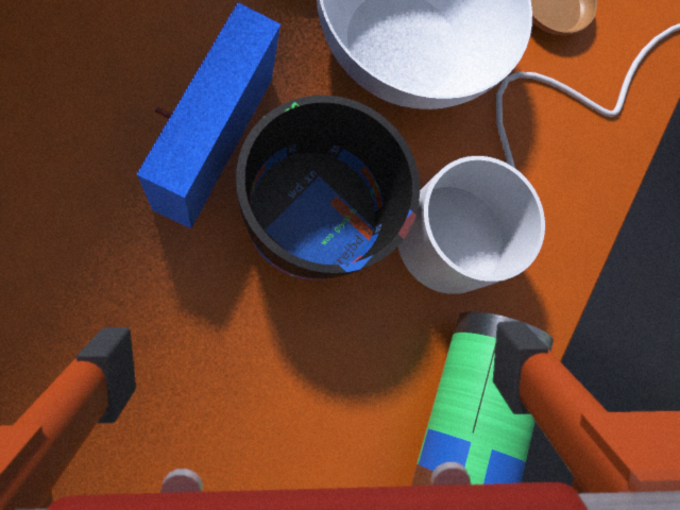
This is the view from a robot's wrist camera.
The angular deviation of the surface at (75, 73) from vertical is 90 degrees.
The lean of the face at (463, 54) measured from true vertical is 47 degrees.
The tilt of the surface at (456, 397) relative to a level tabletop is 59 degrees.
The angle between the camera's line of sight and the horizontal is 73 degrees.
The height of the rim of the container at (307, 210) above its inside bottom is 6.6 cm.
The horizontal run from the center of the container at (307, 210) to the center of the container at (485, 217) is 10.7 cm.
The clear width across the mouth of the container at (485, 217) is 8.0 cm.
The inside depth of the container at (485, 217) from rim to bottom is 5.5 cm.
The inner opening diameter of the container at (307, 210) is 10.4 cm.
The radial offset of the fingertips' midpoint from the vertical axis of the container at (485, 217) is 17.4 cm.
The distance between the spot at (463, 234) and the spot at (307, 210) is 12.0 cm.
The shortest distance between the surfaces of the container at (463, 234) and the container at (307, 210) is 0.7 cm.
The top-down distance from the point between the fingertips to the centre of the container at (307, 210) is 11.9 cm.
